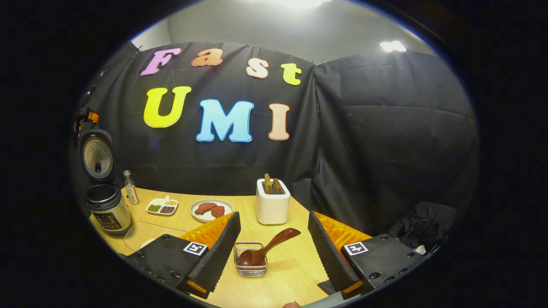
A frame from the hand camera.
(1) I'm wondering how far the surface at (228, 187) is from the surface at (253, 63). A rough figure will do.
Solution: 1.09 m
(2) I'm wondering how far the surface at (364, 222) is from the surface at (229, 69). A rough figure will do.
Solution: 1.52 m
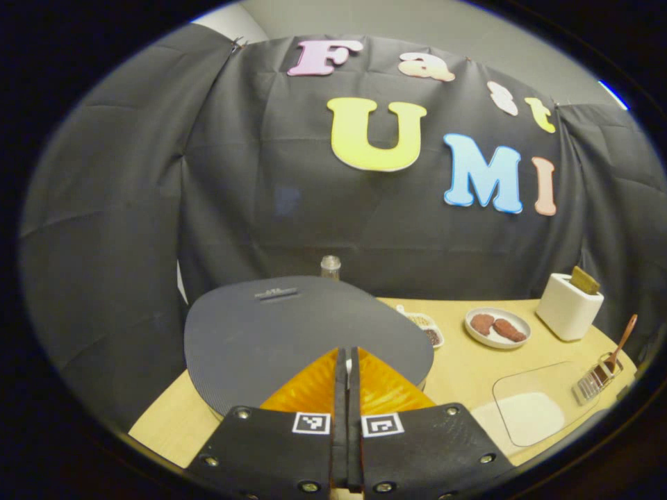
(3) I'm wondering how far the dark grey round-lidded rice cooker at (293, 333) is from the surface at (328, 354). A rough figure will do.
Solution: 0.06 m
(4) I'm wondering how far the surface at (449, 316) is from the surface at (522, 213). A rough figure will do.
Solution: 0.60 m
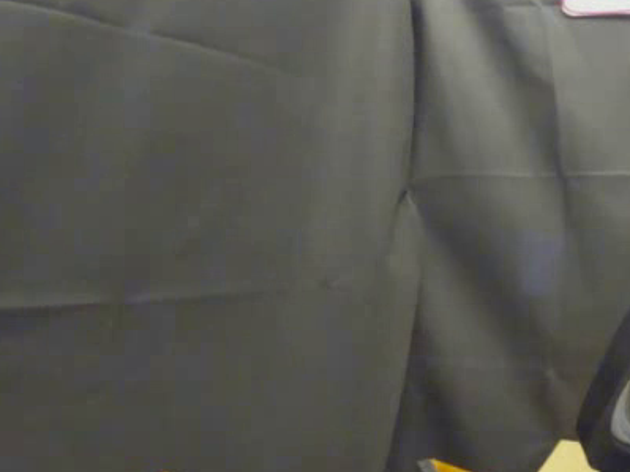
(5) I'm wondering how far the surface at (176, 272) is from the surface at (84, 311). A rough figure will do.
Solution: 0.14 m
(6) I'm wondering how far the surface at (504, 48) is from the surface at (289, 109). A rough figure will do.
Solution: 0.52 m
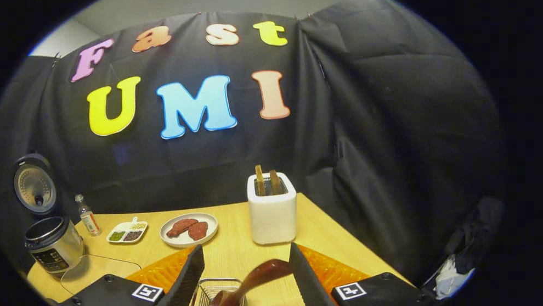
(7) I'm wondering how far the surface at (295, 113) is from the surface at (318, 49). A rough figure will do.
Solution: 0.54 m
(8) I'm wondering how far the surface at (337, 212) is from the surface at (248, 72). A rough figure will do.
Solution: 0.96 m
